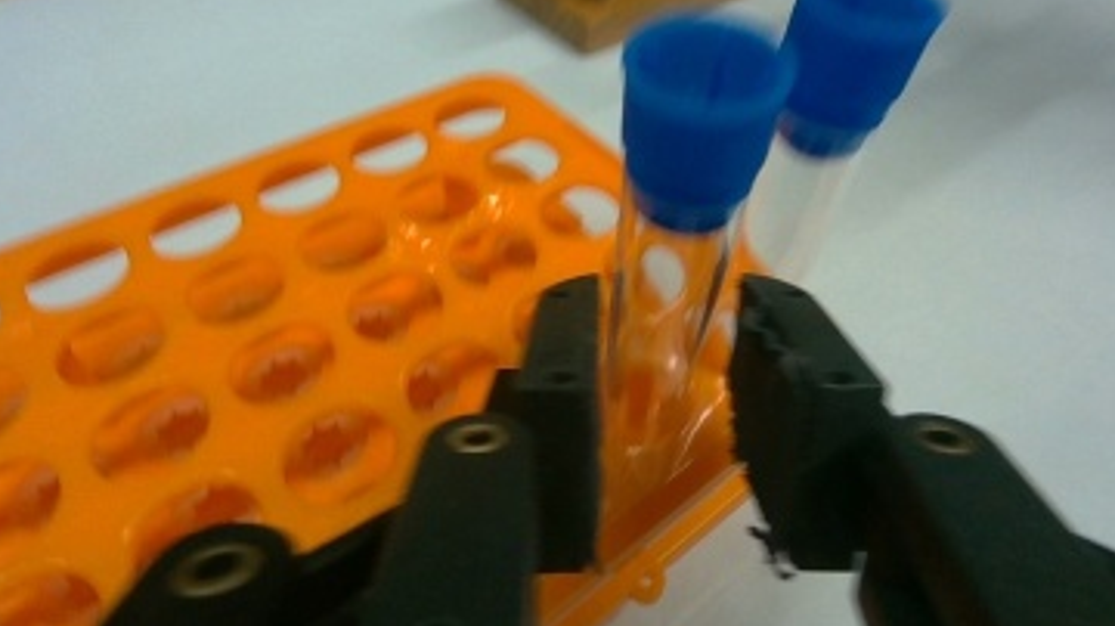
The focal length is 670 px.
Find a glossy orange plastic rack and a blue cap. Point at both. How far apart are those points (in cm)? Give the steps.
Glossy orange plastic rack: pixel (221, 348), depth ≈ 12.0 cm
Blue cap: pixel (710, 75), depth ≈ 5.9 cm
Difference across the image ≈ 8.3 cm
Depth difference = 12.0 - 5.9 = 6.1 cm
Distance = √(difference across the image² + depth difference²) = √(8.3² + 6.1²) = 10.3 cm
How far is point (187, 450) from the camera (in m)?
0.109
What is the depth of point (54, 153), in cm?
22.8
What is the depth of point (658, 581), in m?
0.111
